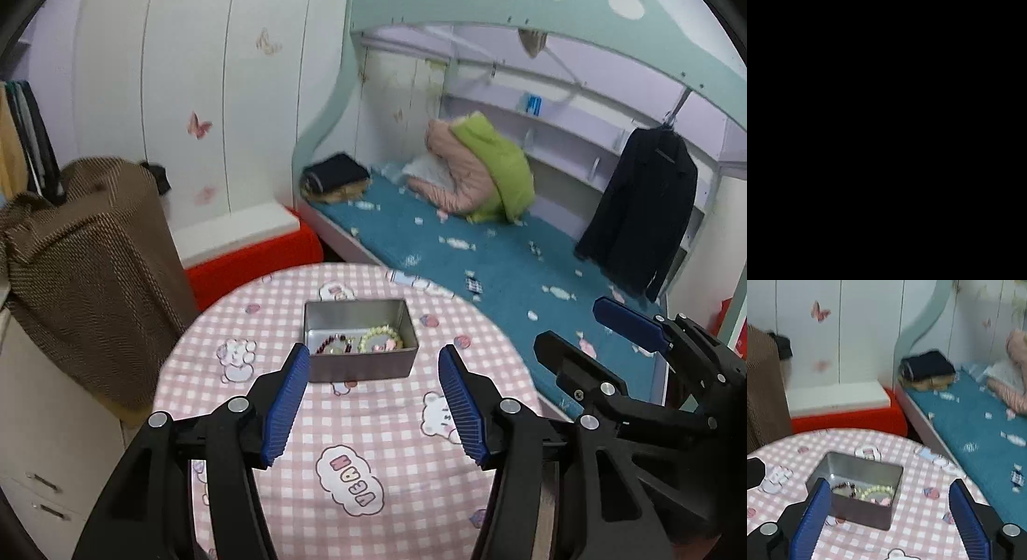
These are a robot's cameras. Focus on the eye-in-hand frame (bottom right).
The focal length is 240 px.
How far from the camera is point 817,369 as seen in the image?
1500mm

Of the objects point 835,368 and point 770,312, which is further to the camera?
point 835,368

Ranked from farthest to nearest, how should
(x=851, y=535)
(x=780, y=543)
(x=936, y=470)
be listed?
(x=936, y=470) > (x=851, y=535) > (x=780, y=543)

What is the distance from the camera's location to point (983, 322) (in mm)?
1617

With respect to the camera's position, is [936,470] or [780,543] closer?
[780,543]

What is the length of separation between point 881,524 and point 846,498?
2.78 inches

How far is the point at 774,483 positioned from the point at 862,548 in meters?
0.223

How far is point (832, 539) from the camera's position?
0.341m

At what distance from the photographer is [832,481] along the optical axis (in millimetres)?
448

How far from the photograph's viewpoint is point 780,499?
39.9cm

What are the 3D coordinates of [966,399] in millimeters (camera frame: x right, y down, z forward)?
(474, -126, 1388)

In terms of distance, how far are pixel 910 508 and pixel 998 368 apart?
132.6 cm

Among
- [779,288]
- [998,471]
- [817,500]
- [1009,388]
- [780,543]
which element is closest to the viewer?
[780,543]

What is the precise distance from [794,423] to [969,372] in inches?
50.02

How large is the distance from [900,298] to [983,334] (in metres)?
0.719

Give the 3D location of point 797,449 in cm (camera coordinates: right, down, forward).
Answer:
(-20.5, 6.7, 52.6)

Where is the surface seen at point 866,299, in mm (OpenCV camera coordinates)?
(-126, -744, 1348)

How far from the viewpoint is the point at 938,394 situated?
1.413m

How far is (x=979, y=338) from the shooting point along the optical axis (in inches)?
66.00

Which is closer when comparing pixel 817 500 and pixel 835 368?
pixel 817 500

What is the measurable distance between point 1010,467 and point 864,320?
1.176m

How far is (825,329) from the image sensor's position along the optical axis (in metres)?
1.381

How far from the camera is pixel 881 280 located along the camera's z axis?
1.305 metres
